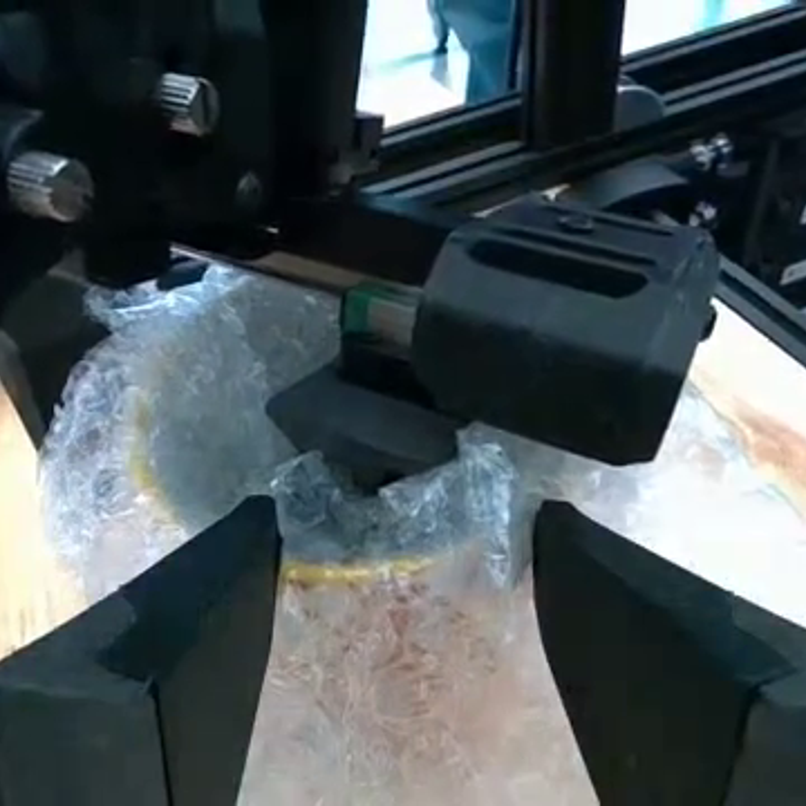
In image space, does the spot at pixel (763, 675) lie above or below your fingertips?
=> below
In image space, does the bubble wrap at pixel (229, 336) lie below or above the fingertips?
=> above
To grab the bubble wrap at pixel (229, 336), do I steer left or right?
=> left
